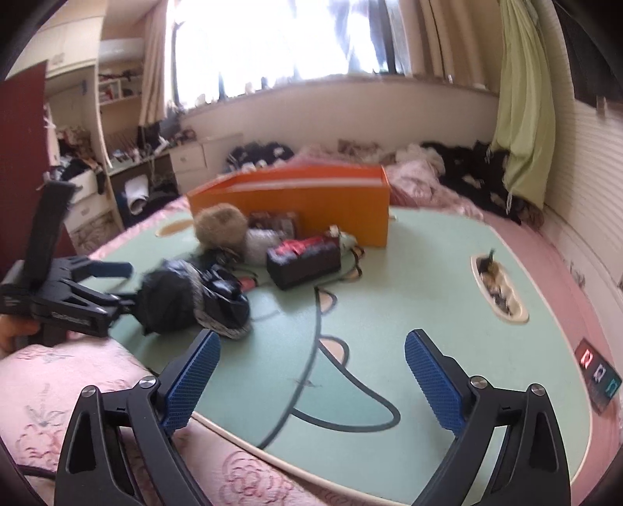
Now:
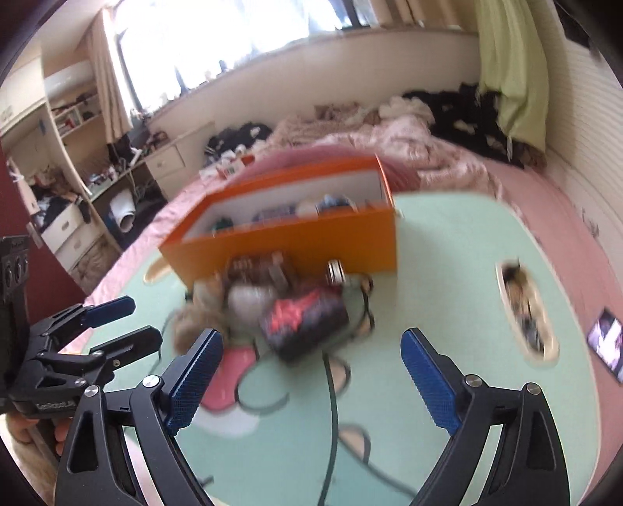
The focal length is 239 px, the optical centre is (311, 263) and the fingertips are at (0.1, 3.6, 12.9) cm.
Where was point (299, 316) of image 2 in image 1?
[302, 247]
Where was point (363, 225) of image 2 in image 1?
[363, 199]
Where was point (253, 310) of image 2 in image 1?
[263, 245]
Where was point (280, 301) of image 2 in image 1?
[287, 240]
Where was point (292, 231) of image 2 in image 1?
[305, 195]
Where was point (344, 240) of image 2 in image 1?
[345, 210]
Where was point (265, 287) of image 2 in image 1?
[276, 231]
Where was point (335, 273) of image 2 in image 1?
[334, 231]
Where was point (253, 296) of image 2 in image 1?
[265, 234]
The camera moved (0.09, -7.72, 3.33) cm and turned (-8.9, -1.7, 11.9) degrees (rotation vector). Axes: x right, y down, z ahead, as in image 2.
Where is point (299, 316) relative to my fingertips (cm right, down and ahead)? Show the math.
In image 1: (302, 247)
Lens distortion: small
Corrected for the turn = (302, 247) rotated by (8.9, 1.7, -11.9) degrees = (302, 211)
Shift in y = 211 - 316 = -105 px
Pixels from centre = 211 - 263 = -52 px
Depth = (focal length × move down - pixels from centre × move ahead) / shift = (239 × (-7.72) - (-52) × 3.33) / (-105) = (-1845.08 - (-173.16)) / (-105) = -1671.92 / (-105) = 15.9 cm
Right of the camera = (x - centre x) × depth / focal length = (299 - 311) × 15.9 / 239 = -0.8 cm
Down from the camera = (y - centre y) × depth / focal length = (316 - 263) × 15.9 / 239 = 3.5 cm
Offset = (right, down, depth) - fingertips = (-0.8, 3.5, 15.9) - (0.1, 3.6, 12.9) = (-0.9, -0.1, 3.0) cm
Between the fingers? no
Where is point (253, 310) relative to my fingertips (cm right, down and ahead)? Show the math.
In image 1: (263, 245)
Lens distortion: small
Corrected for the turn = (263, 245) rotated by (8.9, 1.7, -11.9) degrees = (263, 217)
Shift in y = 217 - 310 = -93 px
Pixels from centre = 217 - 263 = -46 px
Depth = (focal length × move down - pixels from centre × move ahead) / shift = (239 × (-7.72) - (-46) × 3.33) / (-93) = (-1845.08 - (-153.18)) / (-93) = -1691.9 / (-93) = 18.2 cm
Right of the camera = (x - centre x) × depth / focal length = (253 - 311) × 18.2 / 239 = -4.4 cm
Down from the camera = (y - centre y) × depth / focal length = (310 - 263) × 18.2 / 239 = 3.6 cm
Offset = (right, down, depth) - fingertips = (-4.4, 3.6, 18.2) - (0.1, 3.6, 12.9) = (-4.5, 0.0, 5.3) cm
Between the fingers? no
